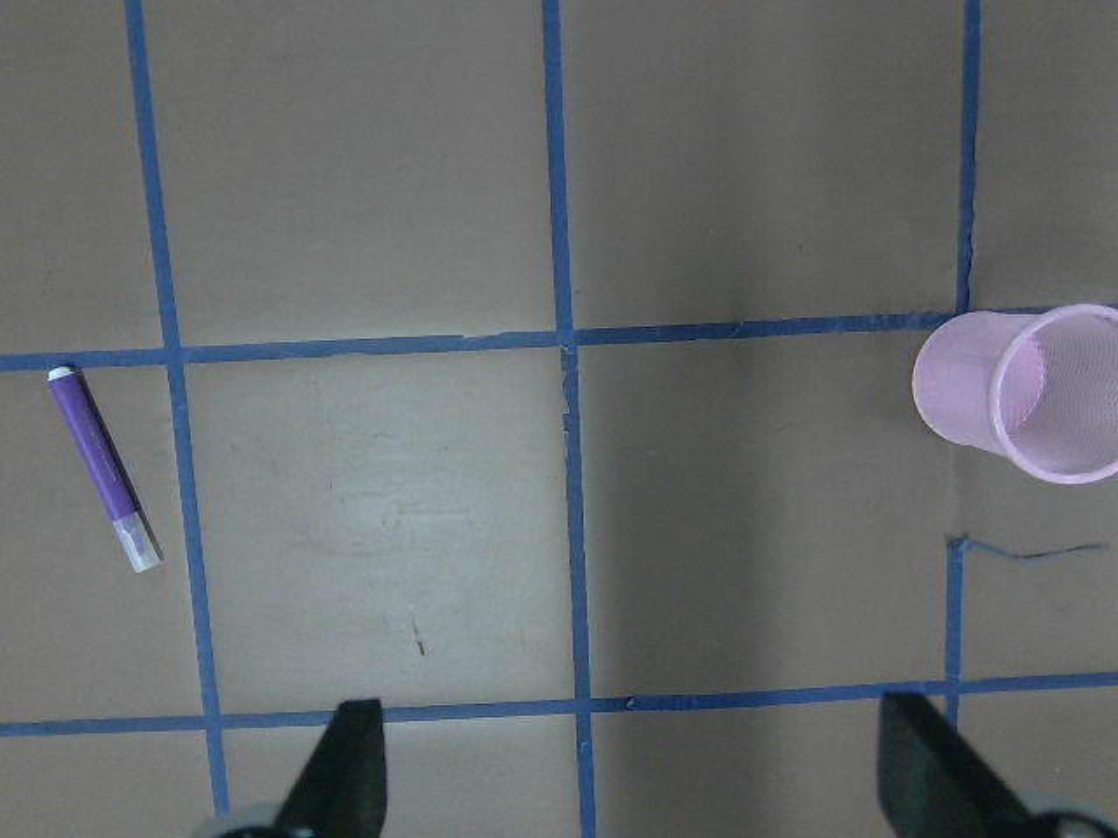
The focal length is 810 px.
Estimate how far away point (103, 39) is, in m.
0.470
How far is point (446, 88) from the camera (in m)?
0.474
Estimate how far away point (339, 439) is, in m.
0.503
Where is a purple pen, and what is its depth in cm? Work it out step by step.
Pixel: (75, 402)
Opposite edges: (58, 367), (150, 567)
Apparent size = √((150 − 58)² + (567 − 367)²) = 220 px
True size ≈ 13.5 cm
Depth = focal length × true size / apparent size = 810 × 13.5 / 220 = 49.7 cm
